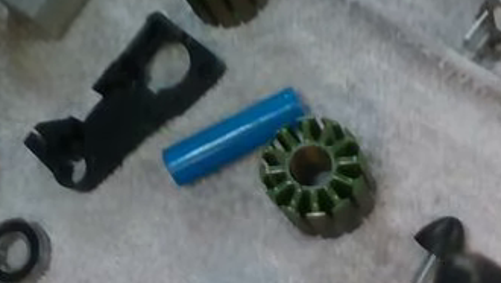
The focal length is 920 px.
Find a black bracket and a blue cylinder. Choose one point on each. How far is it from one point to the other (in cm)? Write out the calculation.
Black bracket: at (129, 113), depth: about 43.0 cm
Blue cylinder: at (248, 130), depth: about 38.9 cm
Gap in the image plane: about 5.0 cm
Depth gap = 43.0 - 38.9 = 4.1 cm
Straight-line distance = sqrt(gap in the image plane^2 + depth gap^2) = sqrt(5.0^2 + 4.1^2) = 6.5 cm
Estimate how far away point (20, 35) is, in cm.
47.3
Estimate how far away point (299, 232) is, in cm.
38.5
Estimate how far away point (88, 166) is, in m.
0.428
